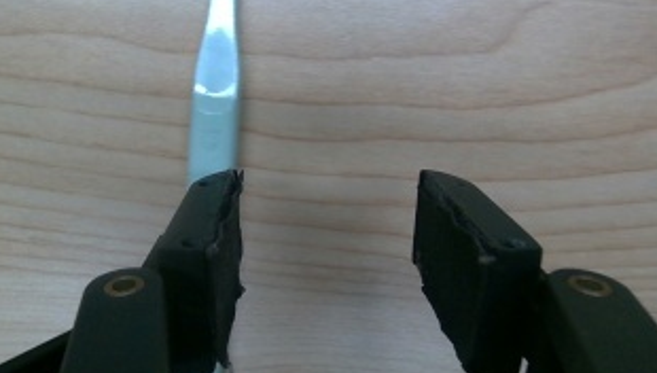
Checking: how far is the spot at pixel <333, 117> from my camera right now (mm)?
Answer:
Approximately 123 millimetres
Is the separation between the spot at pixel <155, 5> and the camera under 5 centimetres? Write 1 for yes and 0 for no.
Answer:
0
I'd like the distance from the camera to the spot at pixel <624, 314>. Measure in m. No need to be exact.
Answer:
Approximately 0.07 metres
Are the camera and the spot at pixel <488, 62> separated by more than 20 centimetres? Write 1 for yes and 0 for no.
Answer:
0
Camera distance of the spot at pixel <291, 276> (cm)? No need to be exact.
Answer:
Approximately 13 centimetres
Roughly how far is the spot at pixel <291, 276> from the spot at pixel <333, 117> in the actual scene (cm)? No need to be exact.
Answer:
Approximately 5 centimetres
